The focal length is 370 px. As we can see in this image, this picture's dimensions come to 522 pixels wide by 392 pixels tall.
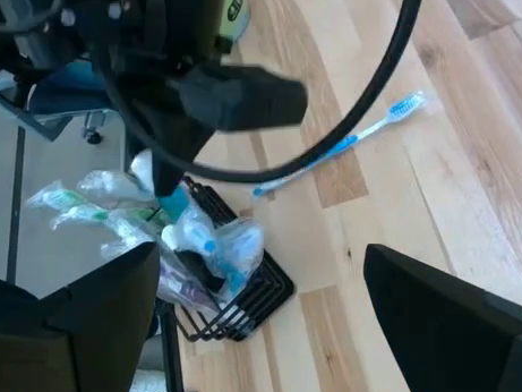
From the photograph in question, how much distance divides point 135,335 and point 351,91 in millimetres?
366

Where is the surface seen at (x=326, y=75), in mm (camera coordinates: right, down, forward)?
(72, -134, 414)

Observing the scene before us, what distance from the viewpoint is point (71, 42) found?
14.8 cm

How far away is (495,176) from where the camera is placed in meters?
0.325

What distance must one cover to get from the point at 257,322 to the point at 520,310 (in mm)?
297

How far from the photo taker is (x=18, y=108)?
1.130 meters

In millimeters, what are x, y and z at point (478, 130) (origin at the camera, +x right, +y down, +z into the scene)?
(190, -57, 340)

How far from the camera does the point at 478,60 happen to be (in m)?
0.357

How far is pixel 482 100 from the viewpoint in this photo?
34.6cm

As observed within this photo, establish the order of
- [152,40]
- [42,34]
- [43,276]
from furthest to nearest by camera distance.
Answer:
1. [43,276]
2. [152,40]
3. [42,34]

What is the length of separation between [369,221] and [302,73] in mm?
189

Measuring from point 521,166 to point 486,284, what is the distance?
10.2 centimetres

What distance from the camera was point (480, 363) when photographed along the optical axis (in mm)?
67

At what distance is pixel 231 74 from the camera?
0.489 ft

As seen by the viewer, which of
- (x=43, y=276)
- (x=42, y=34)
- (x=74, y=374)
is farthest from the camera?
(x=43, y=276)

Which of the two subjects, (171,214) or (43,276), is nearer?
(171,214)

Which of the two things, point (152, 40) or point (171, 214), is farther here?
point (171, 214)

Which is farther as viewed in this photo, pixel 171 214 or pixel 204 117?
pixel 171 214

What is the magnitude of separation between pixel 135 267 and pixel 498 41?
400 millimetres

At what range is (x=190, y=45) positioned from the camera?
0.620 ft

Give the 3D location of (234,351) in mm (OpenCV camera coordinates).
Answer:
(-26, 154, 362)

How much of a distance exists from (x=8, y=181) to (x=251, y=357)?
2.125 metres

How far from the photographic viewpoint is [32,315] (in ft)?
0.198
